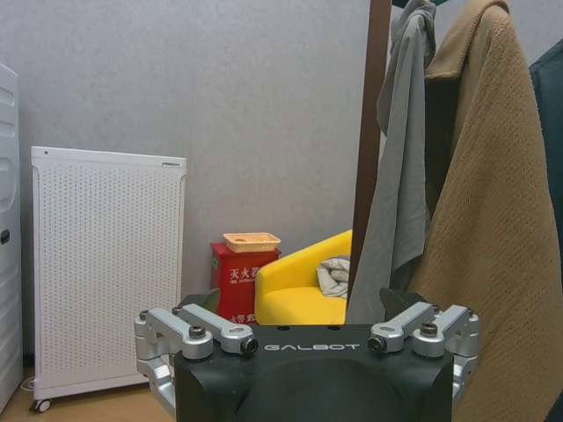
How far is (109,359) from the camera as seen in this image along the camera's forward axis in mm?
1275

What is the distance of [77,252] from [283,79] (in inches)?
49.61

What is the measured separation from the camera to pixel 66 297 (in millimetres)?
1183

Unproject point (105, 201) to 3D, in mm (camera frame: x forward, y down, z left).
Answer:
(1199, -49, 622)

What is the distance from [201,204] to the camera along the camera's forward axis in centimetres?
166.8

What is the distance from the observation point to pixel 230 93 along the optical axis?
5.520 ft

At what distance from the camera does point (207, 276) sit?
5.629 feet

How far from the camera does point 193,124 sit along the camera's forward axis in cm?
161.7

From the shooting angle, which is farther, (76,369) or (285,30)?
(285,30)

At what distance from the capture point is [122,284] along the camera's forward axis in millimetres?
1260

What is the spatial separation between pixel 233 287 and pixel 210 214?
376 mm

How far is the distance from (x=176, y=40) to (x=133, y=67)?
23.1cm

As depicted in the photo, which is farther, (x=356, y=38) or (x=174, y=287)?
(x=356, y=38)

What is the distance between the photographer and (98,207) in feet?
3.915

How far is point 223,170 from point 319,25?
3.106 feet

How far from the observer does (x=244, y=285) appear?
5.269 feet

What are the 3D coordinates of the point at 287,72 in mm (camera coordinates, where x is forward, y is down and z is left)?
(1801, -748, -19)

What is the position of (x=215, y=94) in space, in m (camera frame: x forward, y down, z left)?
(1.649, -0.580, 0.327)

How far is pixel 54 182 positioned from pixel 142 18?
82.3 cm

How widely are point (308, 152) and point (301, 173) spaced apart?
0.124 metres
